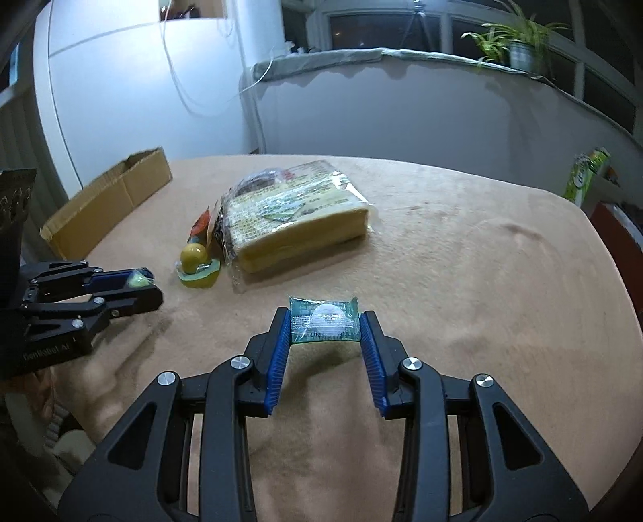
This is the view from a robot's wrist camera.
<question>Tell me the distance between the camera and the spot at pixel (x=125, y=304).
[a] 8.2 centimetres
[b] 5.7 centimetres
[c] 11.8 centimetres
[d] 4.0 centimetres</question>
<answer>[c]</answer>
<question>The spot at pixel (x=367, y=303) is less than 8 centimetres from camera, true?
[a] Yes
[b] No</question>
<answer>[b]</answer>
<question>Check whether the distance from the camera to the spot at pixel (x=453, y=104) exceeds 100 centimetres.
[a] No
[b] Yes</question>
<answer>[a]</answer>
